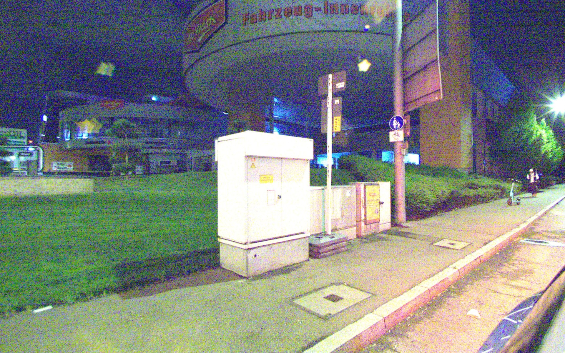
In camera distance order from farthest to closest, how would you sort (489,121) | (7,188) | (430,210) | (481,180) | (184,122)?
(184,122) → (489,121) → (481,180) → (430,210) → (7,188)

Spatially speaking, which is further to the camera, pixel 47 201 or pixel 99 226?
pixel 47 201

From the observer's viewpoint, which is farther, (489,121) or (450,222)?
(489,121)

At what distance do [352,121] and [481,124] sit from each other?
22432 mm

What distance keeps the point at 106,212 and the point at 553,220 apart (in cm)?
1274

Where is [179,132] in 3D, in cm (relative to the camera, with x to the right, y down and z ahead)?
(-2053, -815, 6060)

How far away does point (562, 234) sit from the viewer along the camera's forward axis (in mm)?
7285

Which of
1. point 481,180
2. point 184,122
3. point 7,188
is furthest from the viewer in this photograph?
point 184,122

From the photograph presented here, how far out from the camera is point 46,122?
52965mm

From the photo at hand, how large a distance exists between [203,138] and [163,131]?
12.3 m

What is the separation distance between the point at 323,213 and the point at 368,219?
1609 mm

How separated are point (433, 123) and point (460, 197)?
13185 mm

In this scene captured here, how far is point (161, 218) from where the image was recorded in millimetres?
5940

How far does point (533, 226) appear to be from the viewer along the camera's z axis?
839 centimetres

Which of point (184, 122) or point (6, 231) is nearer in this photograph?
point (6, 231)

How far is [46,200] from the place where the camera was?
573 centimetres

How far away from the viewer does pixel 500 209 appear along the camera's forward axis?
38.0ft

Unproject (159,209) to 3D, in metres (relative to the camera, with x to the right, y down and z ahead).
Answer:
(-2.66, 0.78, 6.53)

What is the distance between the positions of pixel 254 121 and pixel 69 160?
3675 centimetres

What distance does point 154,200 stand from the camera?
717cm

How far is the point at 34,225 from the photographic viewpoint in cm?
473

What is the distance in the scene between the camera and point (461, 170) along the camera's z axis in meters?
22.0

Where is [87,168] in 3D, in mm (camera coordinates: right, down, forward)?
(-36925, -774, 56316)
